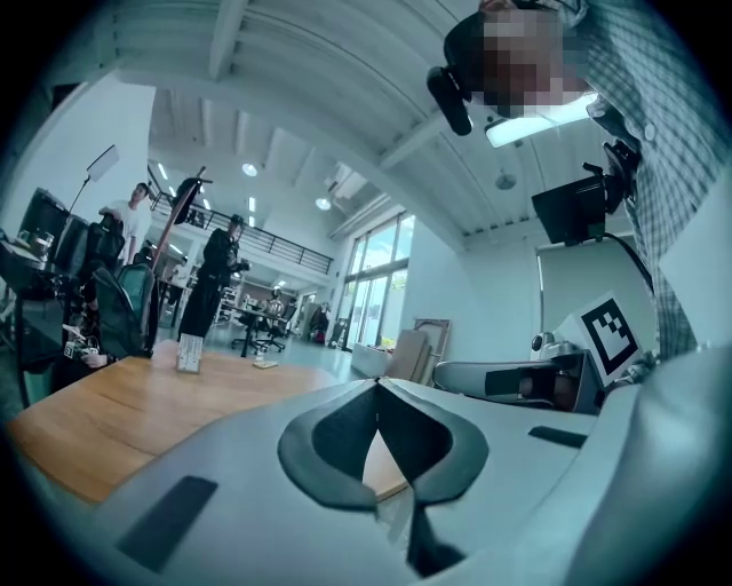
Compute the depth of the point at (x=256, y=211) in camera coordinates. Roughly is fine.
479 cm
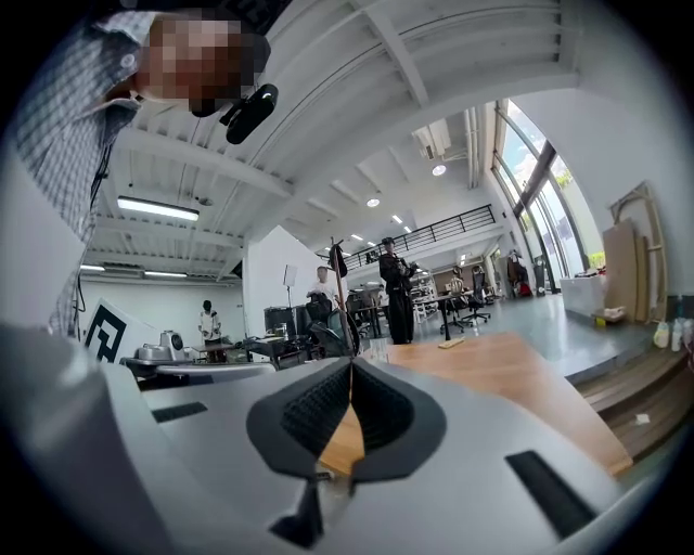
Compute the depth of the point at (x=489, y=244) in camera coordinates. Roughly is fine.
461 cm
